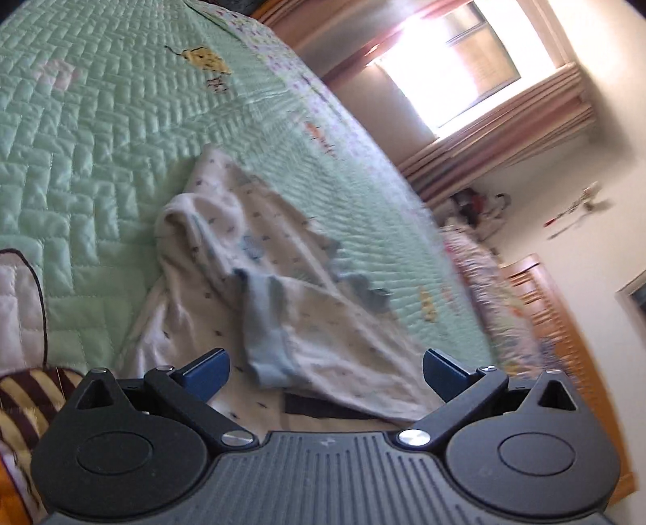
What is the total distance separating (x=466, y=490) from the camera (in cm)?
3.9

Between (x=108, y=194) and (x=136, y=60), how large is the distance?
202 millimetres

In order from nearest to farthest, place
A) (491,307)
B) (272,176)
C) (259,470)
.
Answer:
(259,470)
(272,176)
(491,307)

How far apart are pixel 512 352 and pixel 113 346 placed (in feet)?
4.248

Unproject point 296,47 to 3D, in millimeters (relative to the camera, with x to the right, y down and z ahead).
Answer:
(-208, -1584, 1608)

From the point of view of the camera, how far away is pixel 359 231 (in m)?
0.465

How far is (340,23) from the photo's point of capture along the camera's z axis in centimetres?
153.5

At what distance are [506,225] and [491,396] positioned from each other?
2.770 metres

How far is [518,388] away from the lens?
0.242ft

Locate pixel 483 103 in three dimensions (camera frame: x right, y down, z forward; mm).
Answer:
(1595, -1790, 2397)

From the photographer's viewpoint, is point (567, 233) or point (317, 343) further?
point (567, 233)

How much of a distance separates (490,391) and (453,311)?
0.774m

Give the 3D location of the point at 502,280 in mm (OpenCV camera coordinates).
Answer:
(976, 5, 1482)

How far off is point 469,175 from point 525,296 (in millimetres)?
1143

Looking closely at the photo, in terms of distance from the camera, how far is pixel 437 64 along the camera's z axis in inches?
86.35

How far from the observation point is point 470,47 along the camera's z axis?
2.119 m

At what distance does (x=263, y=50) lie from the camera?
0.721 metres

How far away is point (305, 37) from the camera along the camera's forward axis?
1.563m

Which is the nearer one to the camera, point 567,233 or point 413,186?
point 567,233

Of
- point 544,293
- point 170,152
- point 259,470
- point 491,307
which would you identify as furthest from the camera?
point 544,293

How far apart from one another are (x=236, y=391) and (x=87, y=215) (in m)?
0.126

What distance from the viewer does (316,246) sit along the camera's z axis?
28.5 cm

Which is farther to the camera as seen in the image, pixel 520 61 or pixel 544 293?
pixel 520 61
